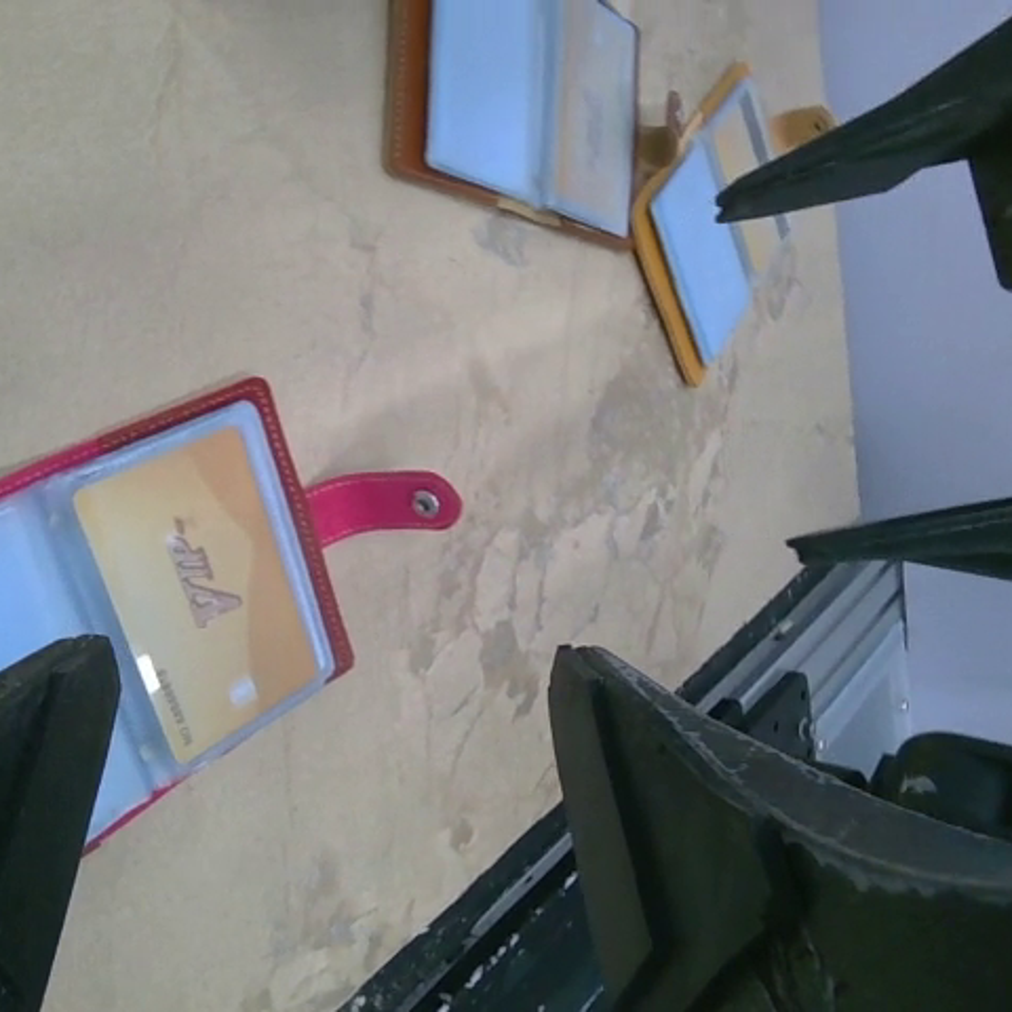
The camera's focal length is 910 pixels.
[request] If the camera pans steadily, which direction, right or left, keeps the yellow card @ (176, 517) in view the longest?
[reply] left
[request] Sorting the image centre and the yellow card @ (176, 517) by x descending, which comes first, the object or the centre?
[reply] the centre
